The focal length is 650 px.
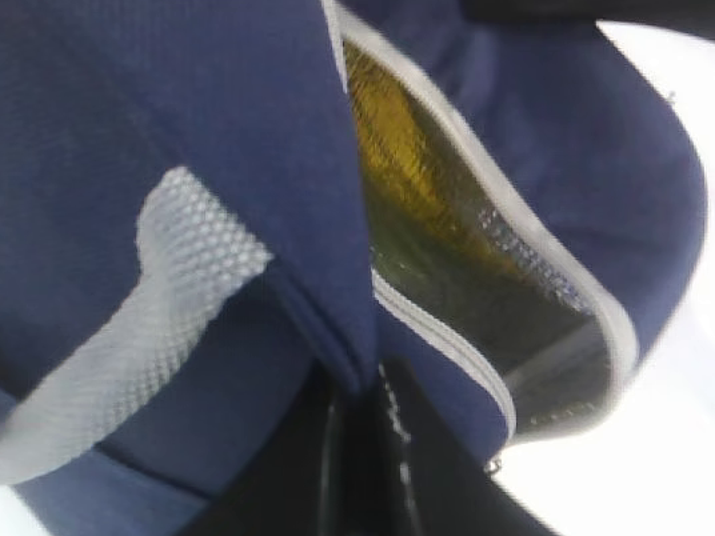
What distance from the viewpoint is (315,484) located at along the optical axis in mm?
79

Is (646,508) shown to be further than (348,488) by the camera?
Yes

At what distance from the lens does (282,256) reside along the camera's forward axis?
0.090 meters

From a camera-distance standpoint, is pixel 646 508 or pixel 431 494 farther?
pixel 646 508

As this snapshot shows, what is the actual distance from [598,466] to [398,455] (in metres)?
0.247

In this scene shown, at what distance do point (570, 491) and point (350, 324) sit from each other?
23.1 cm

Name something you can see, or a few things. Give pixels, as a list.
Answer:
- grey webbing handle (122, 334)

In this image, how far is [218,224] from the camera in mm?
90

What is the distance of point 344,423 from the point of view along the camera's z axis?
100 mm

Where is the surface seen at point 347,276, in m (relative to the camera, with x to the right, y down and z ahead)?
(-0.001, 0.001, 0.096)

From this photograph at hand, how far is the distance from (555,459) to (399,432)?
8.92 inches

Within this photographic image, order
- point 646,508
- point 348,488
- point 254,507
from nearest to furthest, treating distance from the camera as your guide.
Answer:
1. point 254,507
2. point 348,488
3. point 646,508

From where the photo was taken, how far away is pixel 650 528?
0.299 meters

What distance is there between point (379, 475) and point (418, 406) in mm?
11

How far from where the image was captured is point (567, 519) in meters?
0.284

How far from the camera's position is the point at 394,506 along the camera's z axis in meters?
0.076

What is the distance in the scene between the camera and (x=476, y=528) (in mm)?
69

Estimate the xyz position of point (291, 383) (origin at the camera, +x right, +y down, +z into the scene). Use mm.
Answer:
(-11, 20, 112)
